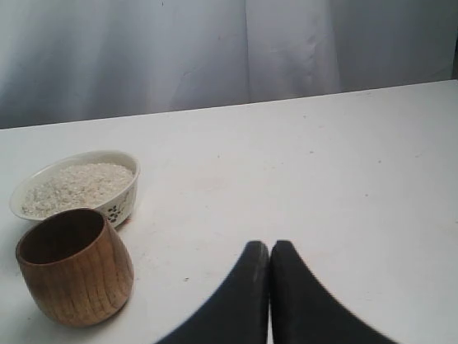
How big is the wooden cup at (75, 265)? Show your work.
Real span: about 9.4 cm
Edges: (51, 216), (103, 321)
Apparent span = sqrt((103 - 51)^2 + (321 - 216)^2) = 117 px
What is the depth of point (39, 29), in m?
0.809
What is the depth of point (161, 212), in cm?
45.4
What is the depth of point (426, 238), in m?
0.375
